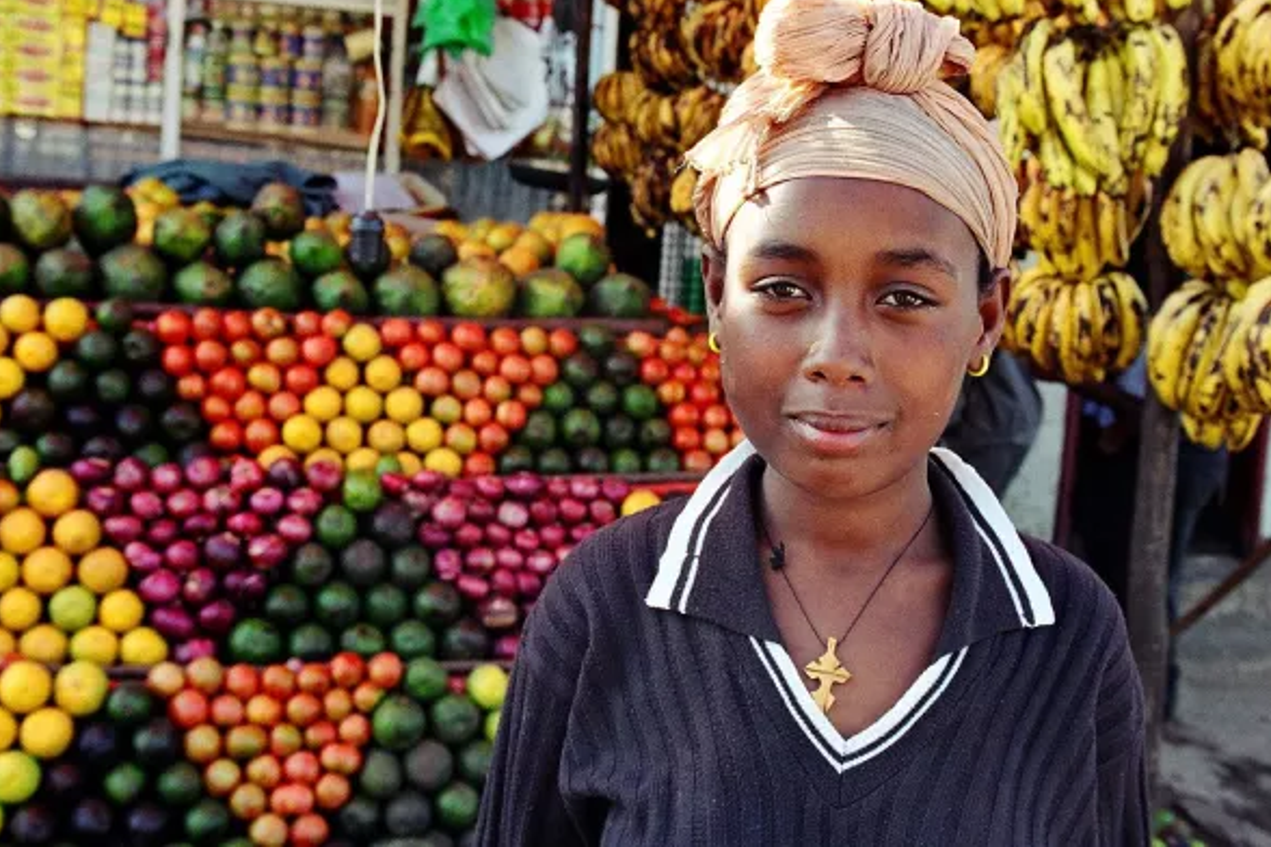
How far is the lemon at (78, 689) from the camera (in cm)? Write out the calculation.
Endpoints: (53, 689), (110, 689)
True span ≈ 13.6 cm
Span in pixels = 110 - 53 = 57 px
Focal length ≈ 1340 px
Depth = focal length · true span / span in pixels = 1340 · 13.6 / 57 = 319.7 cm
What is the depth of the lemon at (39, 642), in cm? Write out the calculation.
Endpoints: (17, 644), (68, 644)
True span ≈ 12.7 cm
Span in pixels = 68 - 17 = 51 px
Depth = focal length · true span / span in pixels = 1340 · 12.7 / 51 = 333.7 cm
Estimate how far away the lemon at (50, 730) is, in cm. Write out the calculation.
Endpoints: (18, 733), (74, 733)
True span ≈ 13.2 cm
Span in pixels = 74 - 18 = 56 px
Depth = focal length · true span / span in pixels = 1340 · 13.2 / 56 = 315.9 cm
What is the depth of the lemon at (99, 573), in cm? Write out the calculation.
Endpoints: (75, 571), (129, 571)
True span ≈ 13.4 cm
Span in pixels = 129 - 75 = 54 px
Depth = focal length · true span / span in pixels = 1340 · 13.4 / 54 = 332.5 cm
